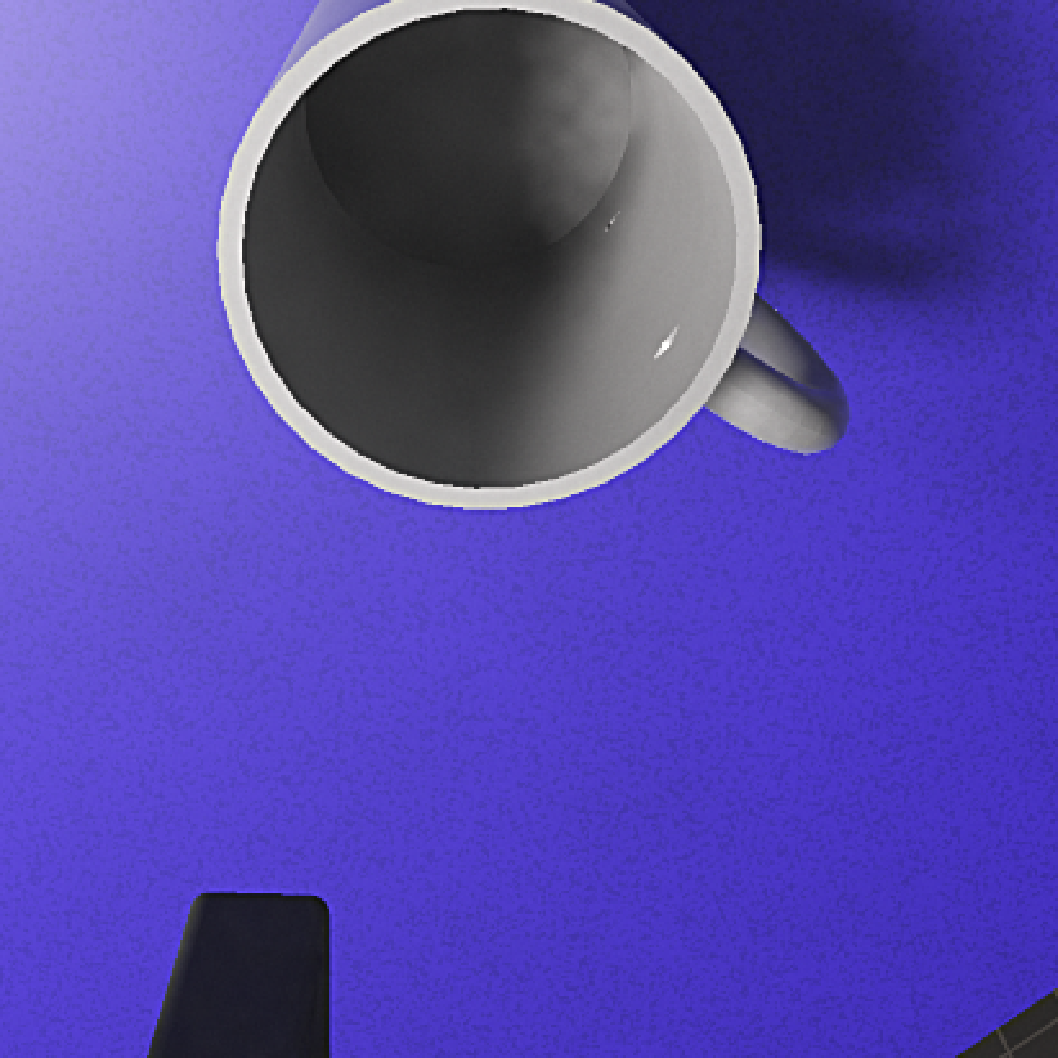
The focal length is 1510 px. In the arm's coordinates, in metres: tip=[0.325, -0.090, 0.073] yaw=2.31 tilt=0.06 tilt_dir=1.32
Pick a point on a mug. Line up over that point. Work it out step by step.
Mug: pixel (503, 232)
Where the gripper would land: (603, 464)
Offset right in the image: about -0.009 m
Offset up in the image: about 0.003 m
Image right, in the arm's axes = (cos(yaw), sin(yaw)) = (cos(2.31), sin(2.31)) = (-0.674, 0.739)
Image up, in the arm's axes = (-sin(yaw), cos(yaw)) = (-0.739, -0.674)
Move = offset right * image right + offset up * image up = -0.009 * (-0.674, 0.739) + 0.003 * (-0.739, -0.674) = (0.004, -0.009) m
Goal = tip + move = (0.325, -0.090) + (0.004, -0.009) = (0.329, -0.099) m
Length of the move = sqrt(0.004^2 + (-0.009)^2) = 0.010 m
Lined up before the move (within 0.02 m)? 0.010 < 0.02, so yes
